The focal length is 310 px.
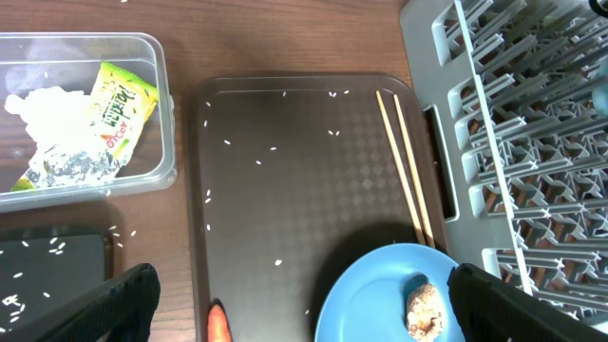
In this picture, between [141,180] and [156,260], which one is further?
[156,260]

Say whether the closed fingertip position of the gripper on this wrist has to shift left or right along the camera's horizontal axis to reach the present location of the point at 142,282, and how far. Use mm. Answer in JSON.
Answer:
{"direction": "left", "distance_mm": 45}

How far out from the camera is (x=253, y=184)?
13.86 inches

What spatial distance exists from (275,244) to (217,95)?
0.186m

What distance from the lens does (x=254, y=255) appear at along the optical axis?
1.104ft

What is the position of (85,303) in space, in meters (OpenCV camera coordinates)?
(-0.048, 0.029, 0.066)

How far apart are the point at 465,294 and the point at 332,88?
0.343m

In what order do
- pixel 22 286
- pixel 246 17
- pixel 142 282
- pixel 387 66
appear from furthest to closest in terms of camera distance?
pixel 387 66 > pixel 246 17 > pixel 22 286 > pixel 142 282

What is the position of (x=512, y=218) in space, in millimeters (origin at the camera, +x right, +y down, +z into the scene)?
(207, 48, 308)

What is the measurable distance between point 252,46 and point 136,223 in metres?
0.250

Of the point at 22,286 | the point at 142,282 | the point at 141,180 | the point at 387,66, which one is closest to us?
the point at 142,282

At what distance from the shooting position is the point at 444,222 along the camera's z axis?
38.6 cm

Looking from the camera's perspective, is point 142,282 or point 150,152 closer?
point 142,282

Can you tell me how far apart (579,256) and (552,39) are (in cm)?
30.4

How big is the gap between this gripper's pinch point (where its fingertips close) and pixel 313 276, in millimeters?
264

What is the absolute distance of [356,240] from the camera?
1.199 feet

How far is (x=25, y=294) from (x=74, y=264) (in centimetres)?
4.4

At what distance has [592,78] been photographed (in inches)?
15.83

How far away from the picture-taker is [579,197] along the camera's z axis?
17.53 inches

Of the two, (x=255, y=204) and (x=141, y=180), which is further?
(x=255, y=204)

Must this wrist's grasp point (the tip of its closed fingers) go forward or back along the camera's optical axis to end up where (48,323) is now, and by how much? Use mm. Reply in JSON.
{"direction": "back", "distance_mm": 36}

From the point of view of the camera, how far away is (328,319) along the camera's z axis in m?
0.321

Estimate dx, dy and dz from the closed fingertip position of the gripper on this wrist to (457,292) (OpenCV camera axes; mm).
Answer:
(47, 3, -2)

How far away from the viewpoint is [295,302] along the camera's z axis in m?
0.336

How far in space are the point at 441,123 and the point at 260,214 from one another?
24.9cm

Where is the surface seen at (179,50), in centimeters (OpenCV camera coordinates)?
(-15.3, -14.5, 36.8)

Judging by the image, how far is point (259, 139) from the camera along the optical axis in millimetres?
365
